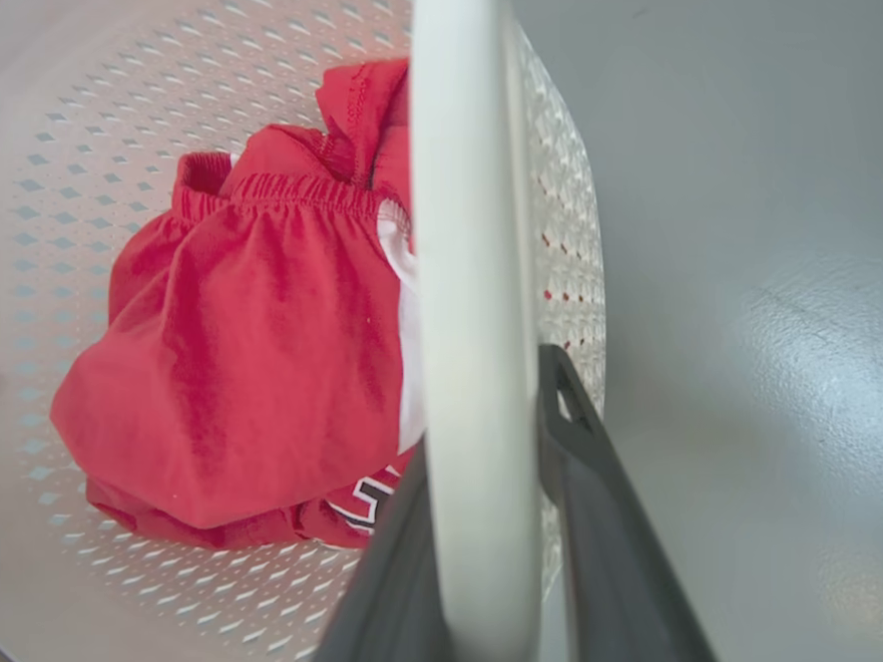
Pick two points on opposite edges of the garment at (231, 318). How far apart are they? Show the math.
Physical size ≈ 17.8 cm
Edge pixels: (224, 154), (242, 544)
Apparent size = √((242 - 224)² + (544 - 154)²) = 390 px
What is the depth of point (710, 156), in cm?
17.6
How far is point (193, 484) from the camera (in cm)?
15.4
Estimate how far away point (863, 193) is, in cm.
15.6
